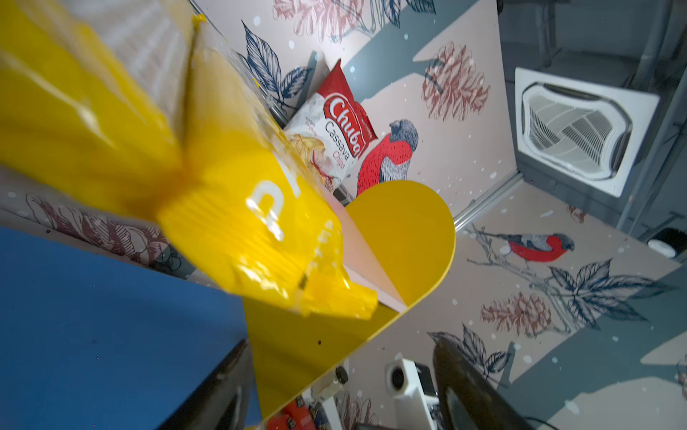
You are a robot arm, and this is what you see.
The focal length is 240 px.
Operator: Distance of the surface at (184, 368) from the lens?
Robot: about 30.8 cm
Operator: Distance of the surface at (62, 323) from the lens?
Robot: about 23.9 cm
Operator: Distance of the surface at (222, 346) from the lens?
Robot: about 37.2 cm
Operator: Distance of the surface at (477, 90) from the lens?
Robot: about 64.9 cm
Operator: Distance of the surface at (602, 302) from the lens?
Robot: about 59.9 cm
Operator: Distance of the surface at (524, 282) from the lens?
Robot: about 70.7 cm
